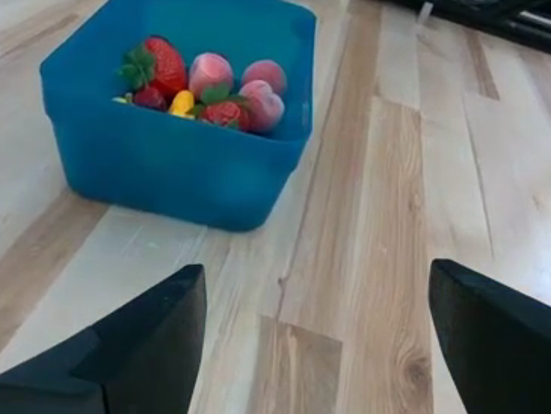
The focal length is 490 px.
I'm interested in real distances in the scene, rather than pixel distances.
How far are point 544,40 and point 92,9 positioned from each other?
1.880ft

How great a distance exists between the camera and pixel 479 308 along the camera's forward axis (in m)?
0.085

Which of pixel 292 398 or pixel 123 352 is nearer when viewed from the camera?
pixel 123 352

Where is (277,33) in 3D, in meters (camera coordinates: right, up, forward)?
(0.001, 0.128, 0.360)

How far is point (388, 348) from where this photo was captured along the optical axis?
0.768 feet

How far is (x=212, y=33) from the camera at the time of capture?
365mm

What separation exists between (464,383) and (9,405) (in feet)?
0.257

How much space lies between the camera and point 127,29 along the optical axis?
1.028 feet

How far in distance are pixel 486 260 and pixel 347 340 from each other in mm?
122

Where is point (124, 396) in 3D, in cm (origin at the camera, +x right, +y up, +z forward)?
(-2.0, -2.5, 6.4)

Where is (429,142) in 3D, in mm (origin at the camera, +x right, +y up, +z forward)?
(123, 51, 392)

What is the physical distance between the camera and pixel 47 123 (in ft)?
0.959

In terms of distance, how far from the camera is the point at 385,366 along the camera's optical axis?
0.226 metres

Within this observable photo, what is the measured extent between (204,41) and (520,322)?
339 millimetres

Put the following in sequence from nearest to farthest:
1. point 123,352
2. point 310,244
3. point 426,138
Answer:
point 123,352, point 310,244, point 426,138

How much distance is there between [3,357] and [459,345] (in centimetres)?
17.0

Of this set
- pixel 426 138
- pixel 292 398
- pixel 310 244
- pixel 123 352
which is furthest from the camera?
pixel 426 138

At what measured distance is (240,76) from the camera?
37.9 centimetres

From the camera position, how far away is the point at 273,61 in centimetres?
37.0

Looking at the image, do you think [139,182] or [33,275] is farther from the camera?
[139,182]

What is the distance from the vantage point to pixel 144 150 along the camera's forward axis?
0.224 m

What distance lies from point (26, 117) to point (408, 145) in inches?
10.56

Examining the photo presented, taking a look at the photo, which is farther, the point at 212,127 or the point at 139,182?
the point at 139,182
